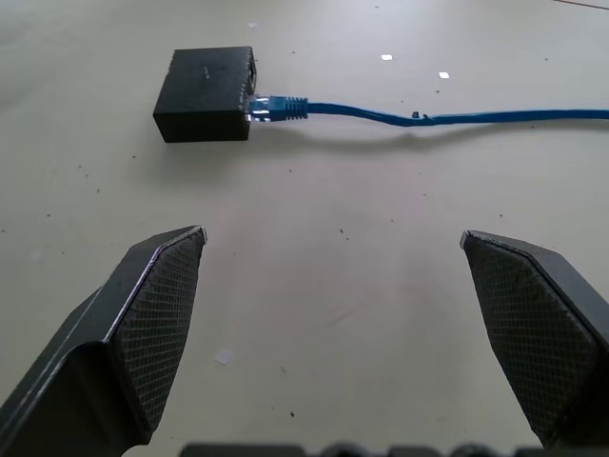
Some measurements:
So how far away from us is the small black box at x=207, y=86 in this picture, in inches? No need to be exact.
In camera coordinates, the small black box at x=207, y=86 has a depth of 8 inches.

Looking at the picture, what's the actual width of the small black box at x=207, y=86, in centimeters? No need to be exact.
The span of the small black box at x=207, y=86 from edge to edge is 5 centimeters.

